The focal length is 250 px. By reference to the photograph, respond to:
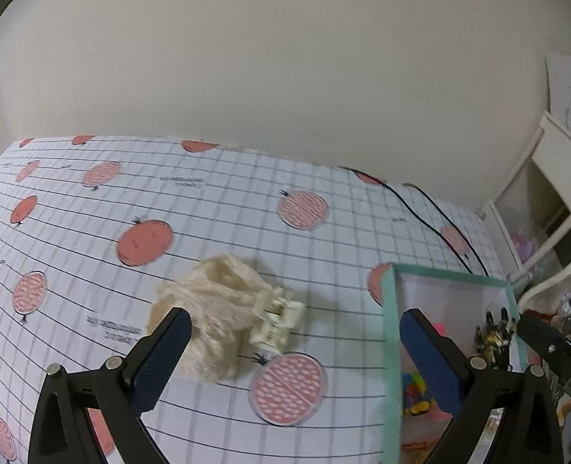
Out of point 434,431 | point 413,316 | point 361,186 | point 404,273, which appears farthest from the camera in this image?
point 361,186

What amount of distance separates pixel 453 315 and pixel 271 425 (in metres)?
0.245

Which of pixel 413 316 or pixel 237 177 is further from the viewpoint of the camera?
pixel 237 177

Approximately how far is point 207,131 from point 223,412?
1.463 ft

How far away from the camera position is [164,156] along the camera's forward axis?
354 millimetres

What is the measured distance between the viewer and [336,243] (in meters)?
0.298

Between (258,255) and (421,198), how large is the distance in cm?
31.5

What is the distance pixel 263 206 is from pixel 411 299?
0.711 ft

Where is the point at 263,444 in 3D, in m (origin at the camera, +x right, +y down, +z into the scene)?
(-0.020, 0.174, 0.148)

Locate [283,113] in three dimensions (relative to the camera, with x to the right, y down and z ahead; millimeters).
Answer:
(-5, -210, 406)

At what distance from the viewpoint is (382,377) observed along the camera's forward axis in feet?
0.652

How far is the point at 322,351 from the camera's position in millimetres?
211

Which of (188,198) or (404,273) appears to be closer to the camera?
(404,273)

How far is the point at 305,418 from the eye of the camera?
168mm

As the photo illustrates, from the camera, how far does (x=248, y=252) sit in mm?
269

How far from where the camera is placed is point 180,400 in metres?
0.160

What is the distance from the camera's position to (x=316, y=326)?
0.744 ft

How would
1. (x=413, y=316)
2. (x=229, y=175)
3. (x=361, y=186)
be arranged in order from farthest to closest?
(x=361, y=186), (x=229, y=175), (x=413, y=316)

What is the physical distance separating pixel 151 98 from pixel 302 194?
34.8 cm

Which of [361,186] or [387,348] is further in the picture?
[361,186]

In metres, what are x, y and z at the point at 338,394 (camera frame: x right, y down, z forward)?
(0.047, 0.146, 0.185)

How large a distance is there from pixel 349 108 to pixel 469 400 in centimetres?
43.5

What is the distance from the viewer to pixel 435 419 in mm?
163
